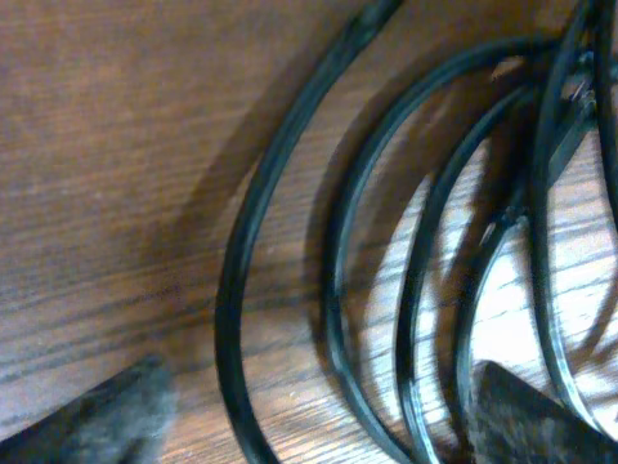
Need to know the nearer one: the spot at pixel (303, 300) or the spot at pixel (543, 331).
the spot at pixel (303, 300)
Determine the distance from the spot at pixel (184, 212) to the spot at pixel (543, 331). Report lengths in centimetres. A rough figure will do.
12 centimetres
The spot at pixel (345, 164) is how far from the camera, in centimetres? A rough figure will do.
11 centimetres
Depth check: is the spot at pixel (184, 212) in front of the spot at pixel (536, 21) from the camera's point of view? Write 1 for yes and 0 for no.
1
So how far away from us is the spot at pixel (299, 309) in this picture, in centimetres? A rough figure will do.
11 centimetres
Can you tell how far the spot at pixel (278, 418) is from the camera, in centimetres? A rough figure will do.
11 centimetres
